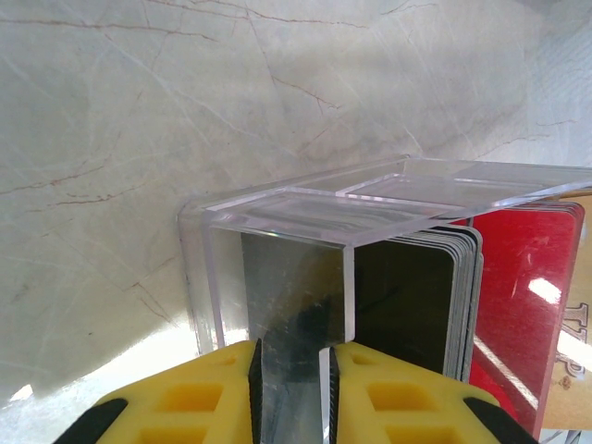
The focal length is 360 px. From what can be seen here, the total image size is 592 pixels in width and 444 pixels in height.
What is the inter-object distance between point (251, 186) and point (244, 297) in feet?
0.105

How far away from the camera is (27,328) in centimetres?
8.1

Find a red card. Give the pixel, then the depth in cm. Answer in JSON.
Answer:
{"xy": [523, 305], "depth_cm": 9.8}

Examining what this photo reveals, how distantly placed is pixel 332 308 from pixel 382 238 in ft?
0.063

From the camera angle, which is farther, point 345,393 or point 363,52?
point 363,52

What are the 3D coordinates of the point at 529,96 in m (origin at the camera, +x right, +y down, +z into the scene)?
(0.131, -0.070, 0.198)

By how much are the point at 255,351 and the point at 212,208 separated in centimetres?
4.0

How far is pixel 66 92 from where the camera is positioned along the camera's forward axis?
0.248 ft

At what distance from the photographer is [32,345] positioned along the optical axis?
0.083 m

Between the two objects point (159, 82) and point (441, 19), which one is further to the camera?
point (441, 19)

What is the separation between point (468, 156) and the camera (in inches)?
6.84

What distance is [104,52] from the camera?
0.078 meters

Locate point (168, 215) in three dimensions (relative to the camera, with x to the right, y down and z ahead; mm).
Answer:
(-32, -2, 94)

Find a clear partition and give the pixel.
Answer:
(348, 287)

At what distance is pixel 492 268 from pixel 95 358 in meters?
0.107

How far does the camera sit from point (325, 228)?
85mm

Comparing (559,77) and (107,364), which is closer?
(107,364)

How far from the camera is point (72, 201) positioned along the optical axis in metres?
0.081

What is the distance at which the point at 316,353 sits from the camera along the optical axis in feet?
0.283
